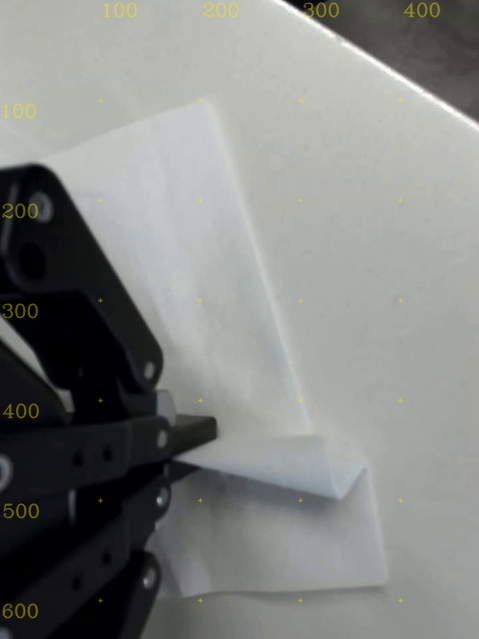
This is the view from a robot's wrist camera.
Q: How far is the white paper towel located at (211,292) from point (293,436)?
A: 5.8 cm
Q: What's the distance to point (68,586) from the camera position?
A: 8.3 cm
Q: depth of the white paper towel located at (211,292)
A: 17.6 cm
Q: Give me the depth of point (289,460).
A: 15.9 cm
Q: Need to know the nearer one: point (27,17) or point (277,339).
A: point (277,339)
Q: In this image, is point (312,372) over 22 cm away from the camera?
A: no
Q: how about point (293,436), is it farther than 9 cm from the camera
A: yes
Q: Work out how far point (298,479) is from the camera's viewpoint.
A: 15.8 cm
